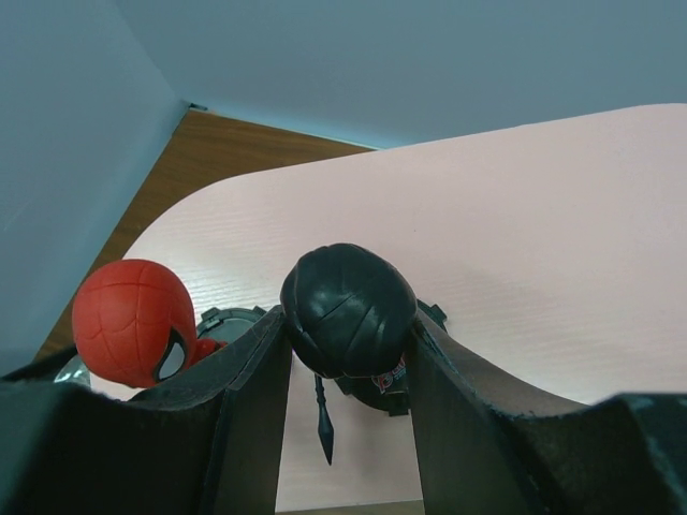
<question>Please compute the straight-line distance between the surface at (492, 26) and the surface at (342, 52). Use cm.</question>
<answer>Straight line: 19.6 centimeters.</answer>
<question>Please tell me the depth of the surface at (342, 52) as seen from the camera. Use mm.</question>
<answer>The camera is 552 millimeters from the surface at (342, 52).</answer>
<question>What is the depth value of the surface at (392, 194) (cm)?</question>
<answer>I'd say 23.2 centimeters.</answer>
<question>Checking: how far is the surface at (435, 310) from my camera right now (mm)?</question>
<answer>It's roughly 200 millimeters from the lens.</answer>
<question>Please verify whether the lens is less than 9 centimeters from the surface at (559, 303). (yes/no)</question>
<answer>no</answer>
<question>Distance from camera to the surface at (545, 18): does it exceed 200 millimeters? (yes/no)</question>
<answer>yes</answer>
